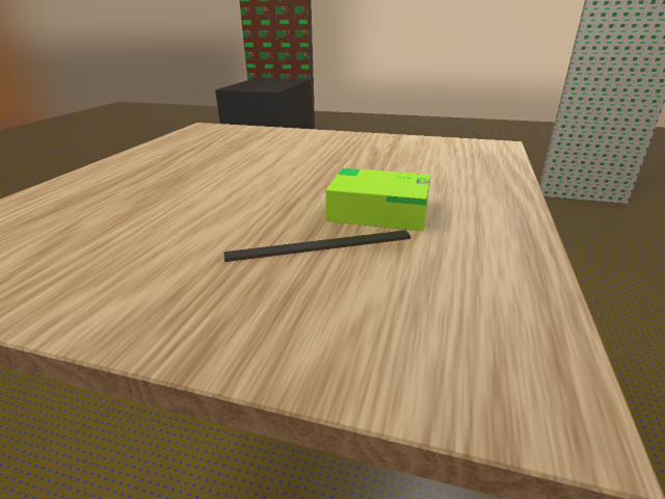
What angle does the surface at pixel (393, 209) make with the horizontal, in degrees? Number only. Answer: 90
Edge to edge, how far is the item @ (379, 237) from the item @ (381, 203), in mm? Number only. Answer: 9
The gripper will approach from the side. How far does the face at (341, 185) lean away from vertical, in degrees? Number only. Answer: 89
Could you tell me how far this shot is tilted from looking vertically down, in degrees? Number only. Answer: 61
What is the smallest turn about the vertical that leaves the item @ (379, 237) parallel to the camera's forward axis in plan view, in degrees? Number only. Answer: 77
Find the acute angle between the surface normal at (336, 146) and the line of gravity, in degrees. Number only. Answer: 0
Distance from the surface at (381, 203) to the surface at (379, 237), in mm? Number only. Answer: 43
